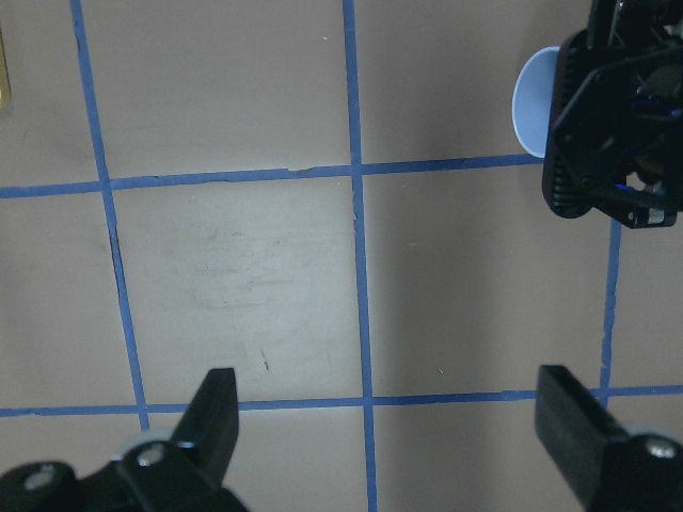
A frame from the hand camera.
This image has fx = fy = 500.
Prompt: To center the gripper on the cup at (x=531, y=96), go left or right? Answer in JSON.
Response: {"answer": "right"}

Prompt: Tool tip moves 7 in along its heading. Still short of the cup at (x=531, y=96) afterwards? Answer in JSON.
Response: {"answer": true}

